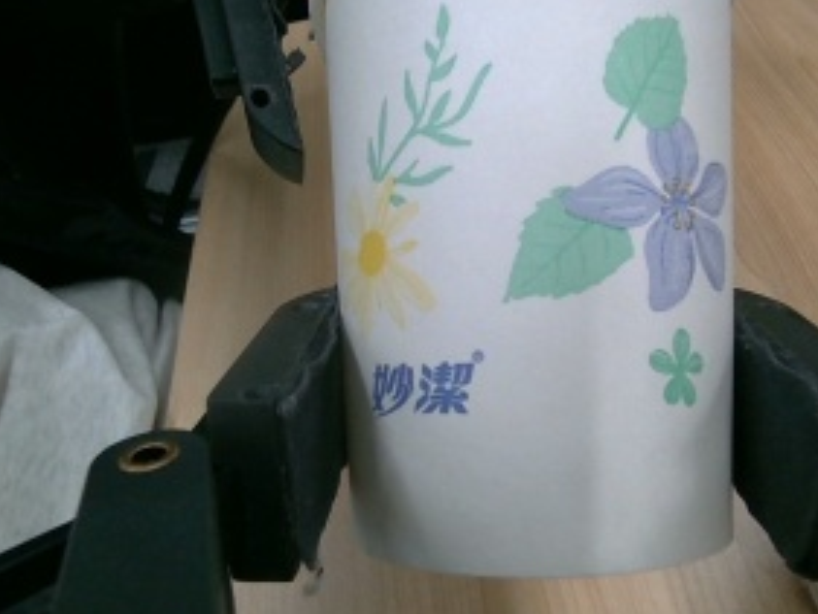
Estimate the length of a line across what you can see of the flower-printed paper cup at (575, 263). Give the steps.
Real size ≈ 5.0 cm
Opposite edges: (339, 263), (729, 263)
Size in the image = 729 − 339 = 390 px
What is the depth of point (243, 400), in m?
0.065
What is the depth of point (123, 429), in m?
0.235
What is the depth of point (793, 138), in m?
0.323
